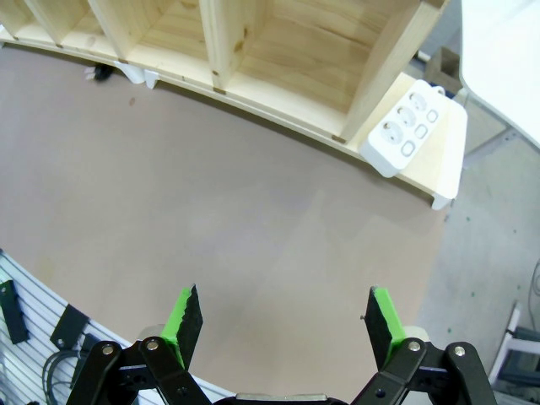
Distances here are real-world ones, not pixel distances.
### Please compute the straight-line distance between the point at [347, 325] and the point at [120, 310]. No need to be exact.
Roughly 35 cm in a straight line.

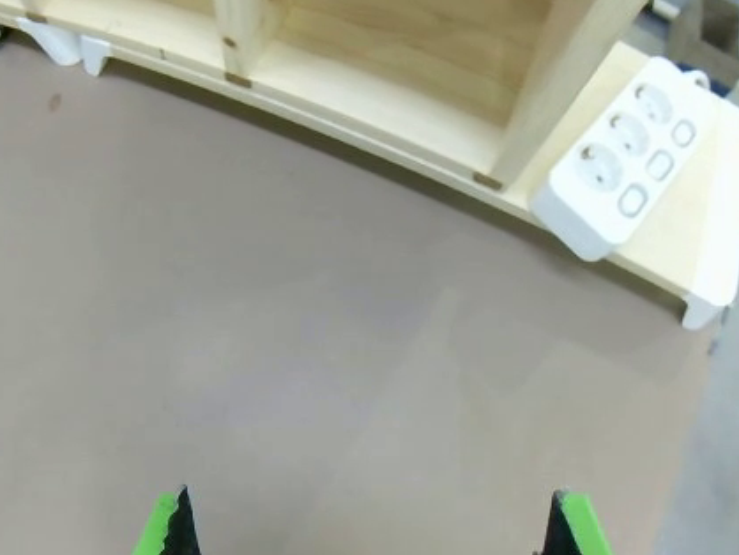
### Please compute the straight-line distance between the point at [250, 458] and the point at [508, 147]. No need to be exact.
Roughly 27 cm in a straight line.

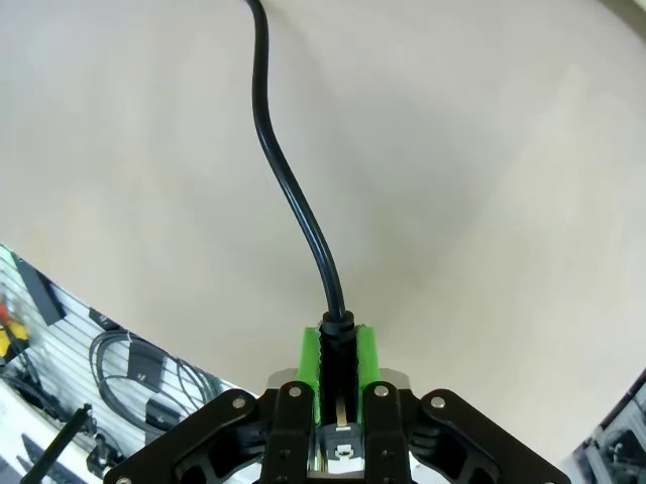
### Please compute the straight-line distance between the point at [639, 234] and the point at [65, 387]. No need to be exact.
Roughly 90 cm in a straight line.

